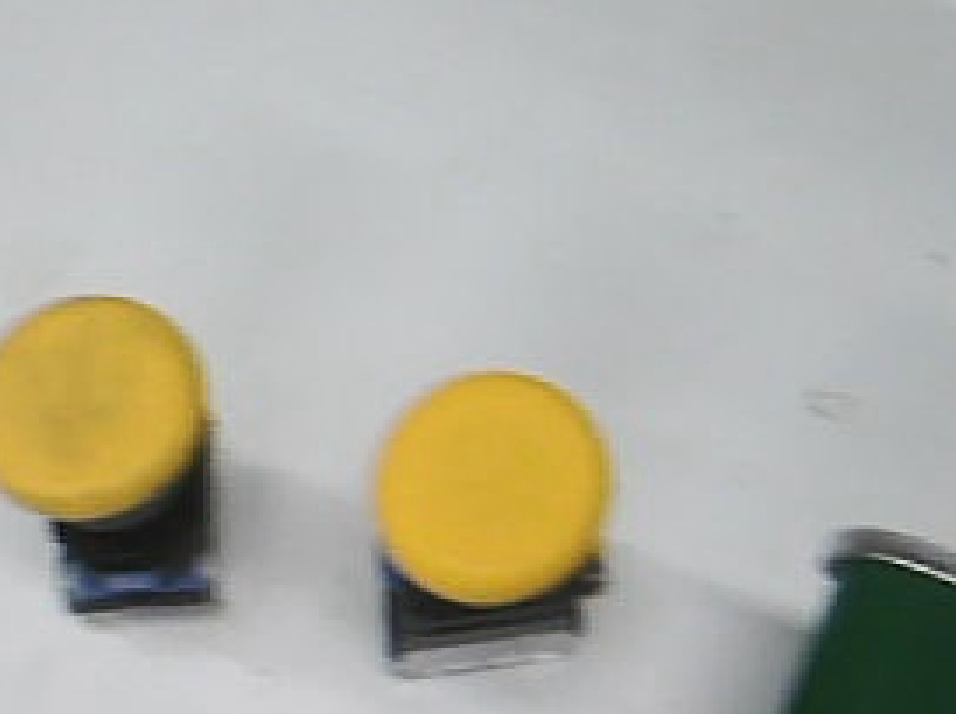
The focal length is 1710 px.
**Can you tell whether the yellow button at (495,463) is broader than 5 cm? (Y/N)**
N

